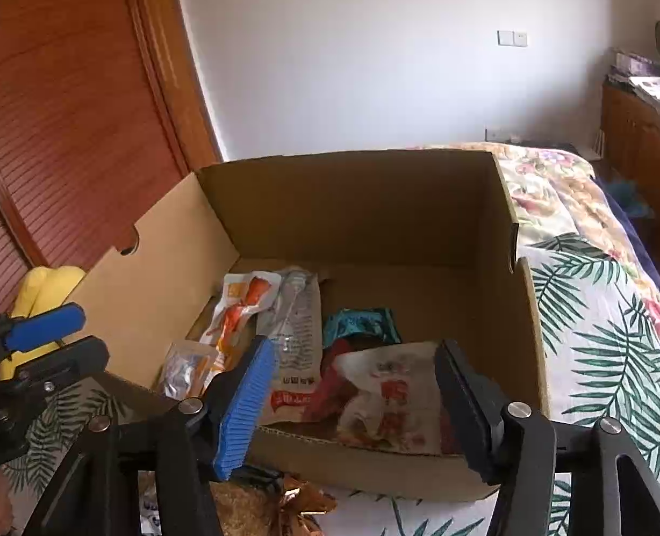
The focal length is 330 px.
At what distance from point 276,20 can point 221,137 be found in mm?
935

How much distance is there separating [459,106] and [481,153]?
1.732 m

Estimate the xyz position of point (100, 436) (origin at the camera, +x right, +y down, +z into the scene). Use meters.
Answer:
(-0.059, 0.043, 0.061)

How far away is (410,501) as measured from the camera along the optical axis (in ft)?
0.550

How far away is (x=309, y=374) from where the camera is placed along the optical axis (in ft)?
0.819

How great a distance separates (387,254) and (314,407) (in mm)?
169

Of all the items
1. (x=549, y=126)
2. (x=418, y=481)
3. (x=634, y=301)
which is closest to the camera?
(x=418, y=481)

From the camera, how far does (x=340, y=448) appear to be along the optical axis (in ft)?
0.322

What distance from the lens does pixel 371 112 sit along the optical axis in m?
1.800

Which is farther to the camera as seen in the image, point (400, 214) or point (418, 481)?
point (400, 214)

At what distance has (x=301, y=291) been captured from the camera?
303mm

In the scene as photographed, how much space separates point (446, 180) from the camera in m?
0.259

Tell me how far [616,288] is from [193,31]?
7.886ft

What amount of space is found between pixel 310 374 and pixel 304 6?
1.936 metres

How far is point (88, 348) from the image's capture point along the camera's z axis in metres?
0.124

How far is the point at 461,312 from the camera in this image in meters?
0.270

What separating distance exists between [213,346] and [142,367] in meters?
0.073

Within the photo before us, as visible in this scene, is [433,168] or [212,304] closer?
[433,168]

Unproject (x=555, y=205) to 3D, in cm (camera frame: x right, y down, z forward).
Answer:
(63.5, -17.3, 76.6)

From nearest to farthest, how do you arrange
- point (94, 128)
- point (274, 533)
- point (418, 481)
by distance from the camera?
point (418, 481) < point (274, 533) < point (94, 128)

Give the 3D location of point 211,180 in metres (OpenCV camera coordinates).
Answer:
(-0.130, -0.094, 0.336)

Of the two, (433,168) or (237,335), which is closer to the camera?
(433,168)

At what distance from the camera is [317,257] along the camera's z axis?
1.181ft
